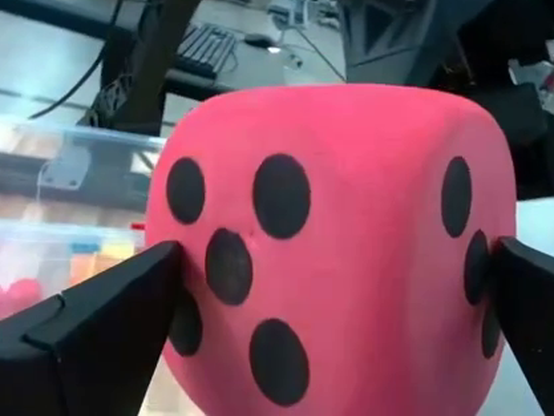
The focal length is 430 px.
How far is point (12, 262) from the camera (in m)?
0.34
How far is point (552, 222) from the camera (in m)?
3.30
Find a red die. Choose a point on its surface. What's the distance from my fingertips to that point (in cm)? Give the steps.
Where the fingertips would meet: pixel (333, 256), depth ≈ 11.0 cm
Red die: pixel (332, 201), depth ≈ 7.8 cm
Forward = object depth - fingertip depth = 7.8 - 11.0 = -3.2 cm
Right of the fingertips ≈ -0.3 cm
Down from the fingertips ≈ -1.5 cm
Distance = sqrt(forward^2 + right^2 + down^2) = sqrt((-3.2)^2 + (-0.3)^2 + (-1.5)^2) = 3.5 cm
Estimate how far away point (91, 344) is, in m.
0.07
